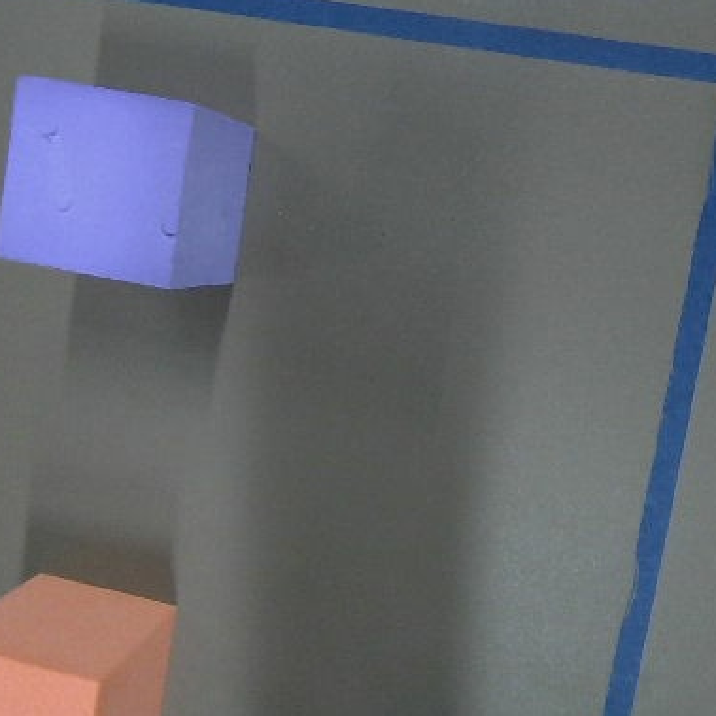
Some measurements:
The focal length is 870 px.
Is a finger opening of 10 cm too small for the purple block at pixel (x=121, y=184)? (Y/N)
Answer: N
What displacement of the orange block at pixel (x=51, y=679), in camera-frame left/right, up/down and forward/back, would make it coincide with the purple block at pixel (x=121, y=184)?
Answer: 2.9 cm to the right, 16.5 cm up, 1.4 cm back
